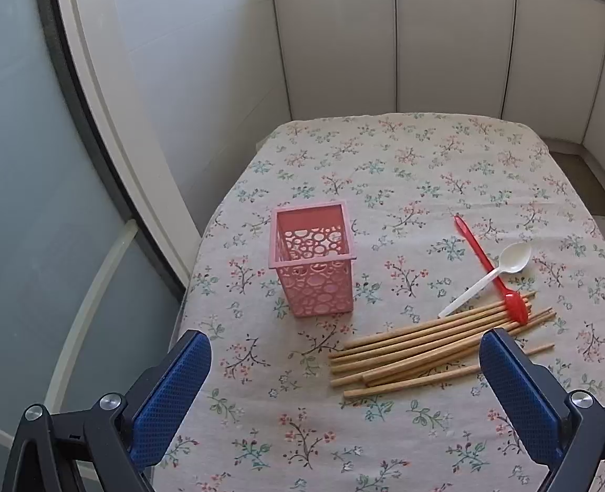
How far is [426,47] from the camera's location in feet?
2.838

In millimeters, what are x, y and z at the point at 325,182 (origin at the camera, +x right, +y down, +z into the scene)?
(37, -104, 528)

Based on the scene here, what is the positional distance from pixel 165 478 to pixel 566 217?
64.7cm

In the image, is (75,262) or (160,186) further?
(160,186)

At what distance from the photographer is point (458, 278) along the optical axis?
0.358m

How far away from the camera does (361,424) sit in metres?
0.269

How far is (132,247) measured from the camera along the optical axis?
0.318m

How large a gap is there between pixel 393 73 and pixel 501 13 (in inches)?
17.64

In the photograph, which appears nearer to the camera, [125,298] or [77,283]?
[77,283]

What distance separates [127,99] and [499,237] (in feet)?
1.598

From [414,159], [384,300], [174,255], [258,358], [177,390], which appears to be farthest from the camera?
[414,159]

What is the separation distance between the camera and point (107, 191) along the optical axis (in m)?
0.292

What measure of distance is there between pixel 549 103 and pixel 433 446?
122.2cm

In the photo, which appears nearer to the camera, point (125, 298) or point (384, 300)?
point (125, 298)

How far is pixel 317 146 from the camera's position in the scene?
0.612 meters

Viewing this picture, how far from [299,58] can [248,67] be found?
30.0 cm

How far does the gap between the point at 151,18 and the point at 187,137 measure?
25.0cm

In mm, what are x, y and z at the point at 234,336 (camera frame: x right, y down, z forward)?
(-79, 102, 354)

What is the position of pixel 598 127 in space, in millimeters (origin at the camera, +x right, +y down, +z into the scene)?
(1093, -449, 771)

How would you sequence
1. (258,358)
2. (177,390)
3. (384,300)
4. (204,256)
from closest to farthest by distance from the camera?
(177,390) → (258,358) → (384,300) → (204,256)

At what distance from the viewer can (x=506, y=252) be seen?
1.172 feet

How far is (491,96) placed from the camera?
0.920m

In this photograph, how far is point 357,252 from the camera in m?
0.411
